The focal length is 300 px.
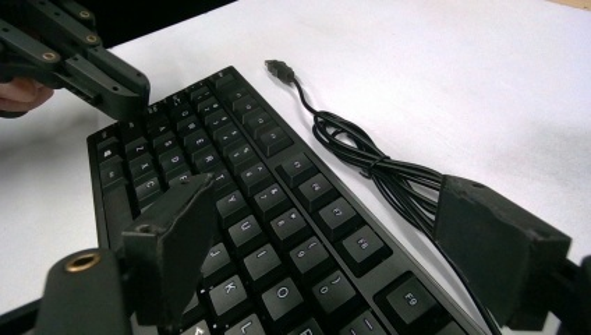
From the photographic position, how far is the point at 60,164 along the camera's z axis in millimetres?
238

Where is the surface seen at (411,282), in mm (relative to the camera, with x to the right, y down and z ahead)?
(45, 44, 117)

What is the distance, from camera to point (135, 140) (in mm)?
213

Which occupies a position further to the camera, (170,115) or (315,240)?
(170,115)

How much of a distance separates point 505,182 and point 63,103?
376 mm

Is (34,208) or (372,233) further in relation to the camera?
(34,208)

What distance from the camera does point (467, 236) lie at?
79 millimetres

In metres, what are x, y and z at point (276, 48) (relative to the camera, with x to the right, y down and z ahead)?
(-0.019, -0.119, 0.302)

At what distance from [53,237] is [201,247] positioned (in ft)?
0.559

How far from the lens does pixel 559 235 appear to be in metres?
0.060

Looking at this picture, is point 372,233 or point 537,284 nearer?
point 537,284

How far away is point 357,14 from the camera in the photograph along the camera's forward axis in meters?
0.319

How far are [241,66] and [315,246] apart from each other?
213mm

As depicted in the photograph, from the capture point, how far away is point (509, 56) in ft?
0.774

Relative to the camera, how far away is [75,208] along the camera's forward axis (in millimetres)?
203

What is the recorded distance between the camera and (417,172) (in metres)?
0.162

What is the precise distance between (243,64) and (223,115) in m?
0.103

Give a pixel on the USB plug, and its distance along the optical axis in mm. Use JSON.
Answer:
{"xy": [278, 67], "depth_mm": 261}
